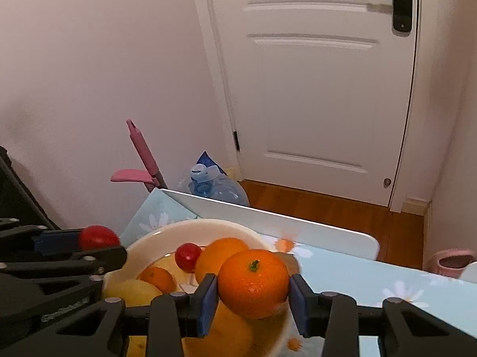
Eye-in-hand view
Operator: Assuming x increases rightward, does the round cream ceramic bowl at 163,234 have a larger x-coordinate than the image's centre pixel?
Robot: no
Operator: With the camera held level facing north, which way from centre lies the round cream ceramic bowl at 163,234, east or west?
Robot: west
